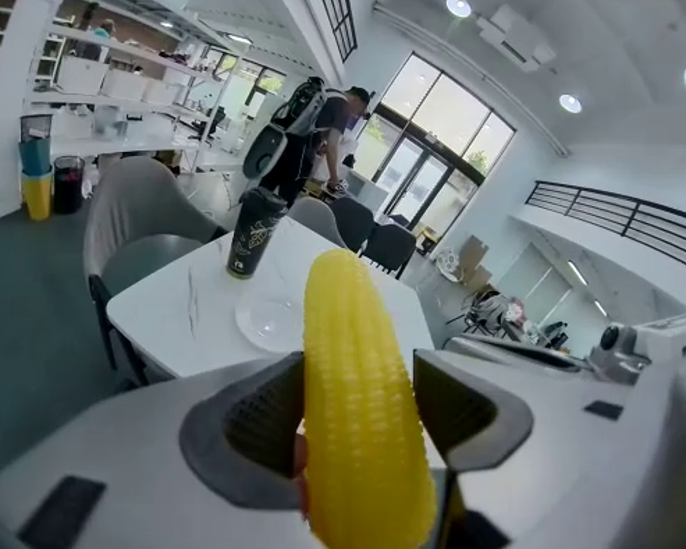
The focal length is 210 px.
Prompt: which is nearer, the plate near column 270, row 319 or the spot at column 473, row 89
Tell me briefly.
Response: The closer one is the plate near column 270, row 319.

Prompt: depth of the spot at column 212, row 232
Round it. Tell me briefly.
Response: Looks like 0.8 m.

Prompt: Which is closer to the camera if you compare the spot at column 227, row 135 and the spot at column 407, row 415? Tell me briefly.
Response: The spot at column 407, row 415, it seems.

